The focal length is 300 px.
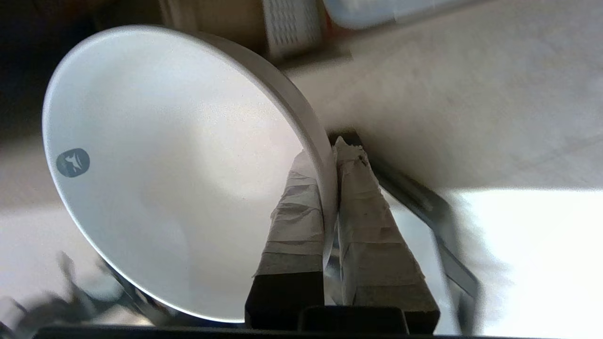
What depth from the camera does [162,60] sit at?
11.0 cm

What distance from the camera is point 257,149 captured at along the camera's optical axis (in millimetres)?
134

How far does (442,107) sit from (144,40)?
1.996 ft

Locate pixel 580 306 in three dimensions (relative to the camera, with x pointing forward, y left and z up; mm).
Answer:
(622, -574, -284)

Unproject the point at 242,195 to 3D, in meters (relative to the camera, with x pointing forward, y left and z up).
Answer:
(0.146, 0.029, -0.012)

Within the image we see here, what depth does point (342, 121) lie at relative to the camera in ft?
2.381

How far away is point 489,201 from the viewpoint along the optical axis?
628 millimetres

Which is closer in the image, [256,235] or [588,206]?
[256,235]

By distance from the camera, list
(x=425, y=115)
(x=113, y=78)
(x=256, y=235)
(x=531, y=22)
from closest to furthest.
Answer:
(x=113, y=78) → (x=256, y=235) → (x=531, y=22) → (x=425, y=115)

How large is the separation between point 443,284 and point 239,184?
49.7cm

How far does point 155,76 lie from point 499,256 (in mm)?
771

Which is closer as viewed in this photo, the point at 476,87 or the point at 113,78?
the point at 113,78

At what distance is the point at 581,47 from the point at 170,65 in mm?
611

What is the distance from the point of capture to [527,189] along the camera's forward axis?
1.911 ft

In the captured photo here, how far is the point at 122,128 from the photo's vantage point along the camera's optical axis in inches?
5.13

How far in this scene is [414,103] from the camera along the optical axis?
0.626 m

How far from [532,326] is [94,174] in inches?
35.83

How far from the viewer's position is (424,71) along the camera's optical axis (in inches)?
23.43

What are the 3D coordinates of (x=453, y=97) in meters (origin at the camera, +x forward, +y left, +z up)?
(0.584, -0.291, 0.140)

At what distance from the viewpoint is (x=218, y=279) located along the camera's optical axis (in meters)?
0.139

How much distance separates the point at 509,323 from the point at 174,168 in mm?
879

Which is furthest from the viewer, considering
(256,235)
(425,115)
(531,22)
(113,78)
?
(425,115)

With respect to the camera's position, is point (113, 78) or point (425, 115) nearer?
point (113, 78)
